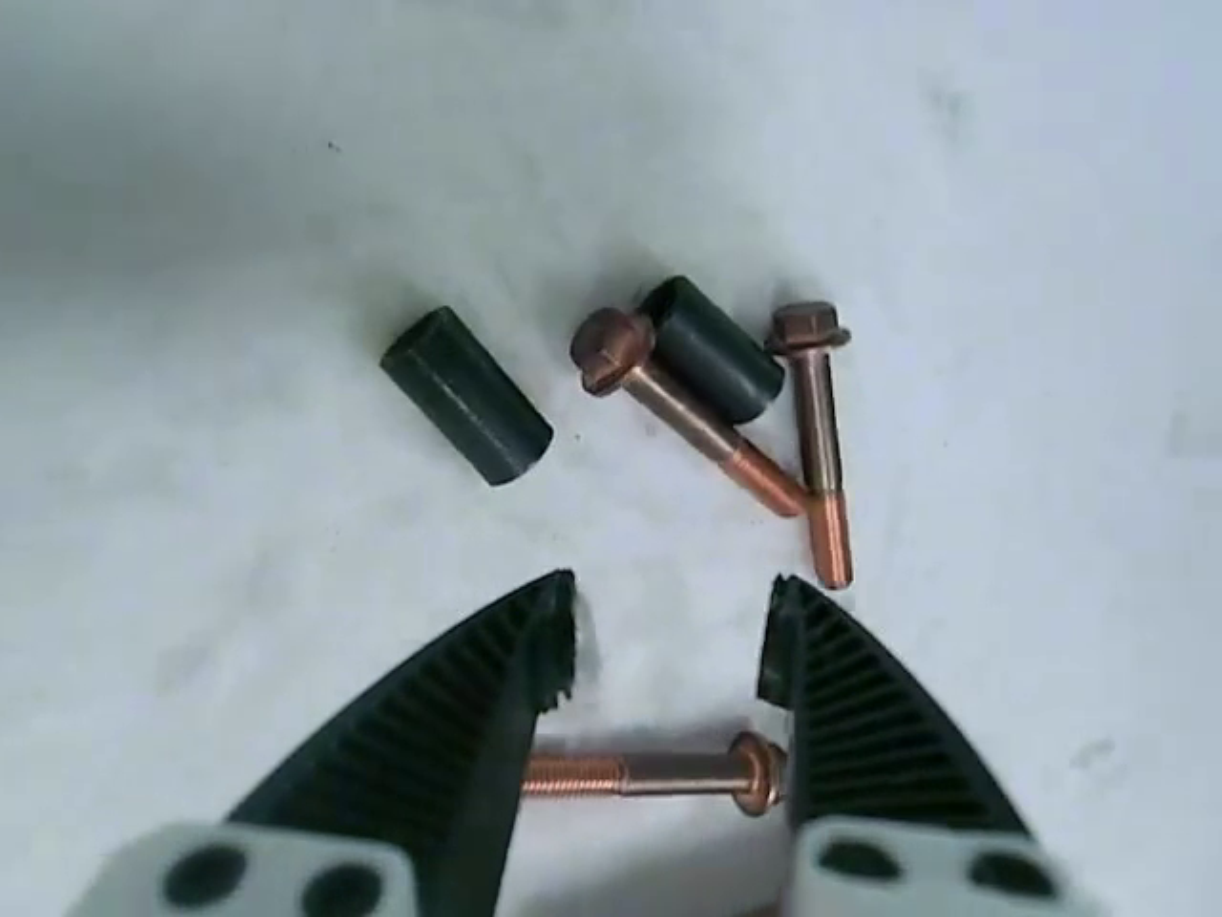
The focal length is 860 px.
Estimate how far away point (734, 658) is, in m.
0.230
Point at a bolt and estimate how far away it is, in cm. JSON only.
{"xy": [652, 776], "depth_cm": 21.1}
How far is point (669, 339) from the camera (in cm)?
18.7
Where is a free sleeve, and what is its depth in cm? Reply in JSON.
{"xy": [468, 394], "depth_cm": 16.7}
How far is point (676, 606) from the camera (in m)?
0.219
